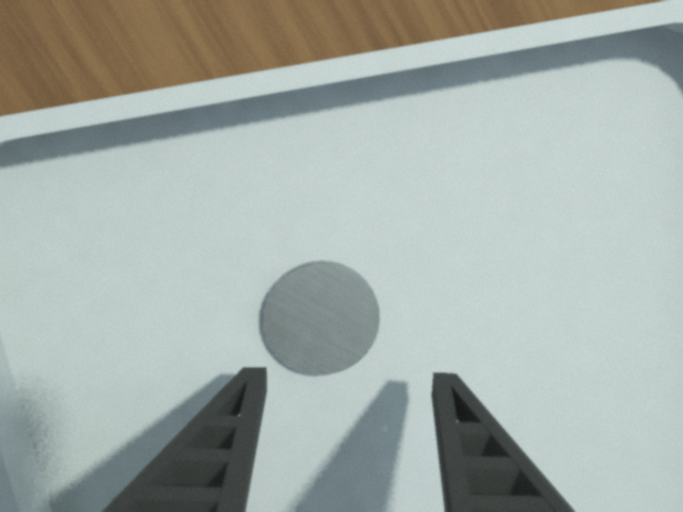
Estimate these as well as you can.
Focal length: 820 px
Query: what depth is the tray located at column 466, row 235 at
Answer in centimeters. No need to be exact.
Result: approx. 14 cm
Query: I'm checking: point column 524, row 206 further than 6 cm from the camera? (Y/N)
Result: Y
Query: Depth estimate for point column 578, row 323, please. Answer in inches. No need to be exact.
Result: approx. 6 in
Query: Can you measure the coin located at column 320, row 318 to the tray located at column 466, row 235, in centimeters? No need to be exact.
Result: approx. 3 cm
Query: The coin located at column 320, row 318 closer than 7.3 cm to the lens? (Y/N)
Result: N
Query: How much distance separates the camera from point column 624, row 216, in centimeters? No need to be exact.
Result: approx. 15 cm
